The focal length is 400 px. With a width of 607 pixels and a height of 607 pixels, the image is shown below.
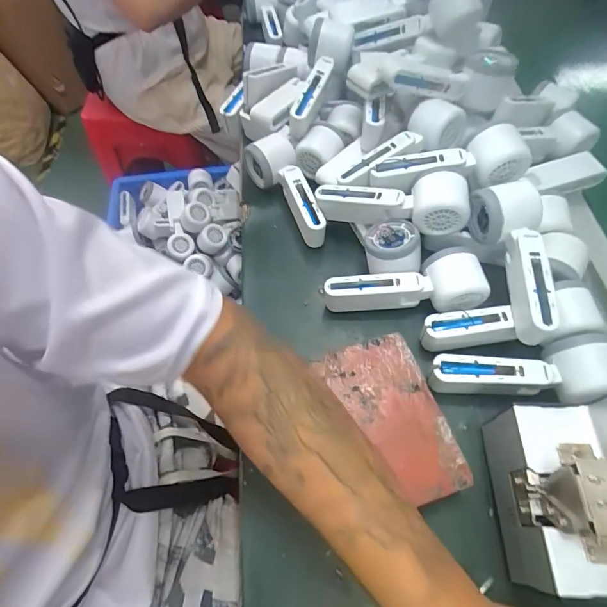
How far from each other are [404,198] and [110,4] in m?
0.79

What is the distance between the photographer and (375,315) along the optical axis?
438mm

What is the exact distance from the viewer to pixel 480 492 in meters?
0.35

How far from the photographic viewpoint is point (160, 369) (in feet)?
0.87

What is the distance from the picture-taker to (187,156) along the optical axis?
1159 mm

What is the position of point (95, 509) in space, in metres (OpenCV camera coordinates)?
(-0.192, 0.190, 0.365)

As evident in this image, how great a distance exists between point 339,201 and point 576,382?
0.960 feet

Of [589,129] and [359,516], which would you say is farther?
[589,129]

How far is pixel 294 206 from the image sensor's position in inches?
19.23

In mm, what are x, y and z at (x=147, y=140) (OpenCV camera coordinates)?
(-455, -476, 1157)

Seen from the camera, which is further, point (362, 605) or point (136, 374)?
point (362, 605)

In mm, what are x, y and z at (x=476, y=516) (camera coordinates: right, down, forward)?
(150, 185, 345)

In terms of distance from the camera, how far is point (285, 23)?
0.66m

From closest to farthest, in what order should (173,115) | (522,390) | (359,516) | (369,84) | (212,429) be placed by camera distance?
(359,516) < (522,390) < (369,84) < (212,429) < (173,115)

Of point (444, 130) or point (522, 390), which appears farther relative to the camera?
point (444, 130)

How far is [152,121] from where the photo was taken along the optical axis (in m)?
1.04

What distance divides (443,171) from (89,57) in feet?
3.04

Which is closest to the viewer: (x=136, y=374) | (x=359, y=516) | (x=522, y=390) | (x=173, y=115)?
(x=359, y=516)

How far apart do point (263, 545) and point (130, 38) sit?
1021mm

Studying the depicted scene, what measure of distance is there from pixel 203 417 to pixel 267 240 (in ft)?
0.86

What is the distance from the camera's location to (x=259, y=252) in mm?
514

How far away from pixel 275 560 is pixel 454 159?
1.400 feet

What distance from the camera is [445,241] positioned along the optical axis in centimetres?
45.4
